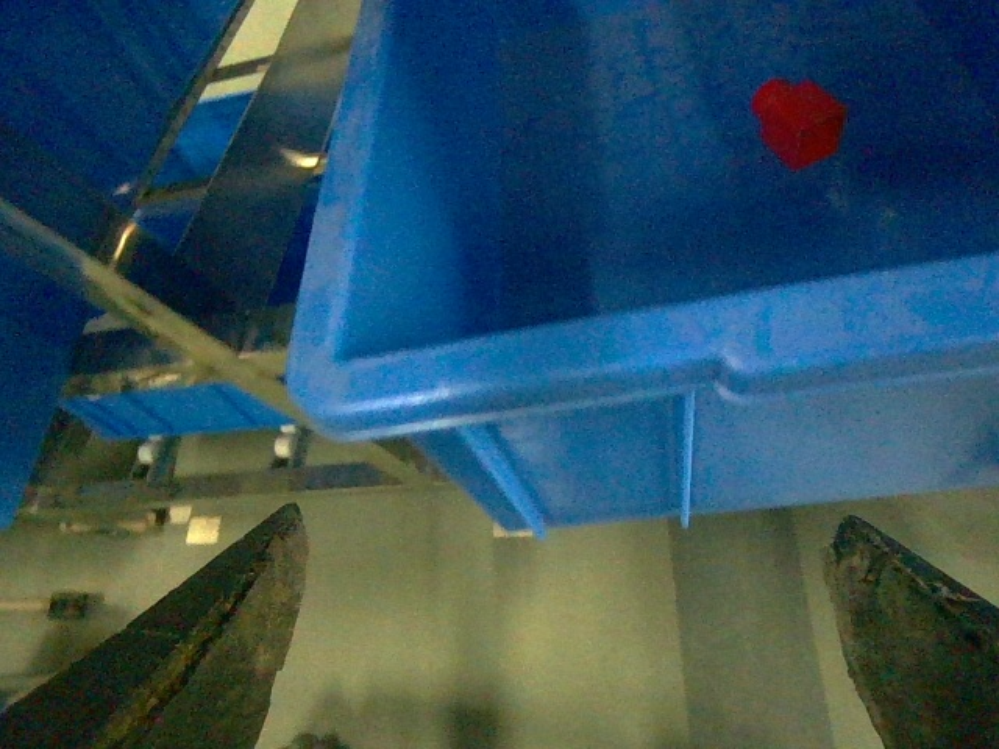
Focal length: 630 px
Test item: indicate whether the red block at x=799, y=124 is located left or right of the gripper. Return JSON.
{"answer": "right"}
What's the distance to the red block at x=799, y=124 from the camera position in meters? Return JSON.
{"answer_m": 0.375}
